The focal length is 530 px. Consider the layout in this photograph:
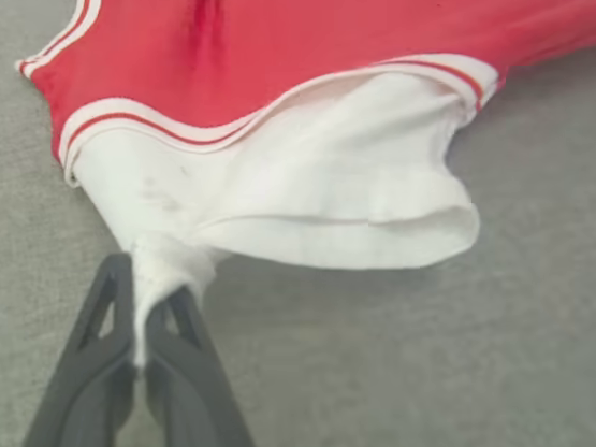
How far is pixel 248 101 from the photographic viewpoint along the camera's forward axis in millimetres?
212

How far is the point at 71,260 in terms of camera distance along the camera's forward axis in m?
0.17

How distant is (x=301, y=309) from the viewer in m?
0.17

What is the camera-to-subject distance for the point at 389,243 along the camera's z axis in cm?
16.8

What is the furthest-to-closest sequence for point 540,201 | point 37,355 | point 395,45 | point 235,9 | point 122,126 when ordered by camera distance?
point 235,9, point 395,45, point 540,201, point 122,126, point 37,355

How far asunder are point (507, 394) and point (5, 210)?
0.17m

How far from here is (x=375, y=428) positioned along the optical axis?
14.7 cm

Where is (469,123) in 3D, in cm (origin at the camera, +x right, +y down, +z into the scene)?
(6.5, -3.9, 22.8)

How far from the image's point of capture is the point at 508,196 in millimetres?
204

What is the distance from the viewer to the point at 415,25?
0.24 metres

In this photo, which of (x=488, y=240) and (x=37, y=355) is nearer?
(x=37, y=355)

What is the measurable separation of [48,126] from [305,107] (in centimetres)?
10.8

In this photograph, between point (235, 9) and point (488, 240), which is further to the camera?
point (235, 9)

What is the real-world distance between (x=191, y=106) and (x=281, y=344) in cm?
10.3

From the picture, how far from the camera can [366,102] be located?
7.48 inches

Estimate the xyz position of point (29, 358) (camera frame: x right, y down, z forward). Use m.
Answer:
(-0.078, 0.040, 0.142)

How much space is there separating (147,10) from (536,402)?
22.1 centimetres

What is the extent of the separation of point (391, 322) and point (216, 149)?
81mm

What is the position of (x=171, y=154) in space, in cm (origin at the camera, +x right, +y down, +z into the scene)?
(-4.4, -2.5, 18.1)

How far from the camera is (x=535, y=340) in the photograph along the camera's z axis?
6.71 inches

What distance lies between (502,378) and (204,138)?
0.12m

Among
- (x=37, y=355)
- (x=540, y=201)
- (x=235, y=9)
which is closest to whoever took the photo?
(x=37, y=355)
